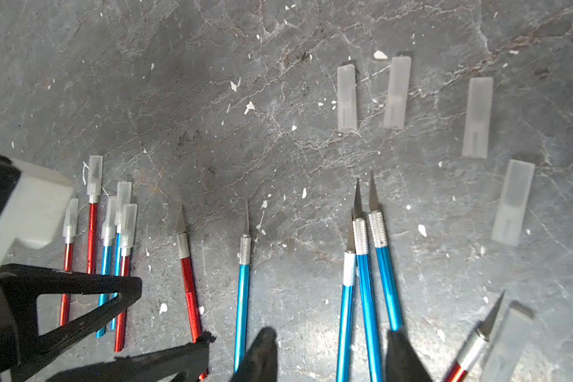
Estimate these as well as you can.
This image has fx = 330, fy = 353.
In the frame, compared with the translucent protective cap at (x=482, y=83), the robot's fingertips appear lower.
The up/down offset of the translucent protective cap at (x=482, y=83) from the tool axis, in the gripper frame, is 4.3 cm up.
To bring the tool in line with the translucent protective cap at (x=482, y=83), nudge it right.
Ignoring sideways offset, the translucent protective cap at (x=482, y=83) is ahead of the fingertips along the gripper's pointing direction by 11.3 cm.
